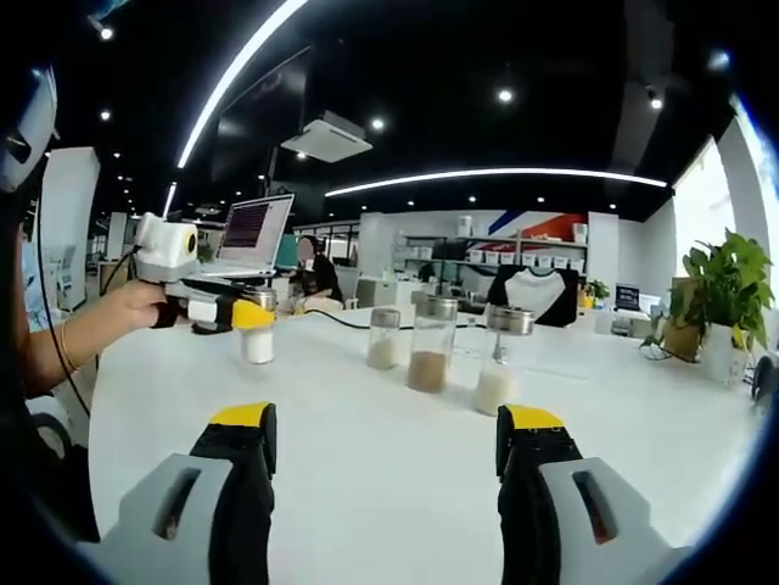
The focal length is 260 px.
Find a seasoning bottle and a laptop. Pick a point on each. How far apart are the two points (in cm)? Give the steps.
Seasoning bottle: at (436, 311), depth: about 30.9 cm
Laptop: at (247, 252), depth: about 74.4 cm
Gap in the image plane: about 52.8 cm
Depth gap = 74.4 - 30.9 = 43.5 cm
Distance = sqrt(gap in the image plane^2 + depth gap^2) = sqrt(52.8^2 + 43.5^2) = 68.4 cm
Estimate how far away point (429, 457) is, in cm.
18.4
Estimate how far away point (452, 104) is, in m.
2.30
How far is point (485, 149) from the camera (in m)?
3.18
